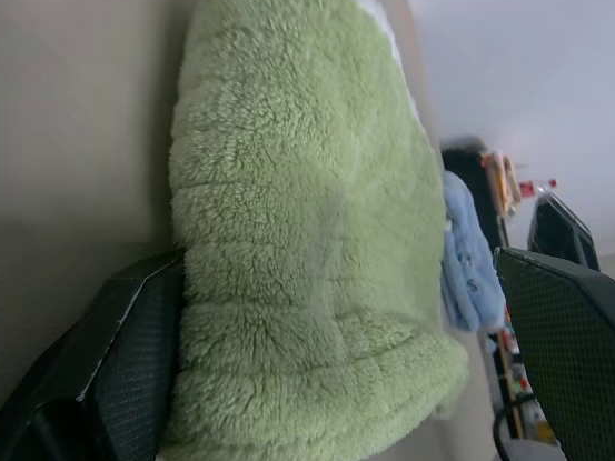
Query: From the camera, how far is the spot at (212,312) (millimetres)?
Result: approximately 80 mm
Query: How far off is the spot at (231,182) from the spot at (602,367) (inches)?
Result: approximately 2.7 in
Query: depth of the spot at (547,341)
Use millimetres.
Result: approximately 80 mm
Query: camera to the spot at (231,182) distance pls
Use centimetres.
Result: approximately 8.5 cm
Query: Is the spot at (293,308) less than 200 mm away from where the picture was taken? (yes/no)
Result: yes
